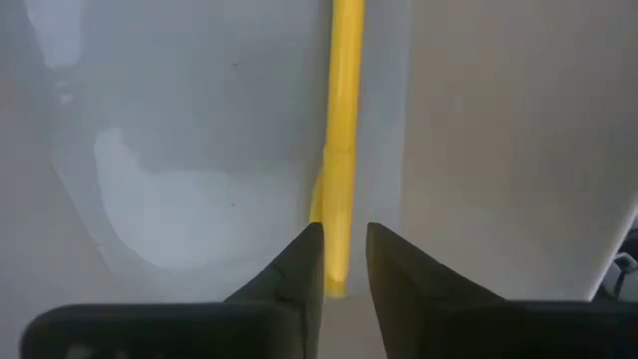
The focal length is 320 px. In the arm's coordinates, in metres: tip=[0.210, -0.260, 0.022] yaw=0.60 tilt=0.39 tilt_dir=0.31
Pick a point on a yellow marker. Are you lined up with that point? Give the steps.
Yellow marker: pixel (333, 193)
Where the gripper would land: (332, 216)
Offset right in the picture ≈ 0.001 m
Offset up in the picture ≈ 0.009 m
Picture right, in the arm's axes = (cos(yaw), sin(yaw)) = (cos(0.60), sin(0.60)) = (0.825, 0.565)
Picture up, in the arm's axes = (-sin(yaw), cos(yaw)) = (-0.565, 0.825)
Move = offset right * picture right + offset up * picture up = 0.001 * (0.825, 0.565) + 0.009 * (-0.565, 0.825) = (-0.004, 0.008) m
Target = tip + move = (0.210, -0.260) + (-0.004, 0.008) = (0.206, -0.252) m
Distance to move = sqrt((-0.004)^2 + 0.008^2) = 0.009 m
Lined up (within 0.02 m)? 0.009 < 0.02, so yes
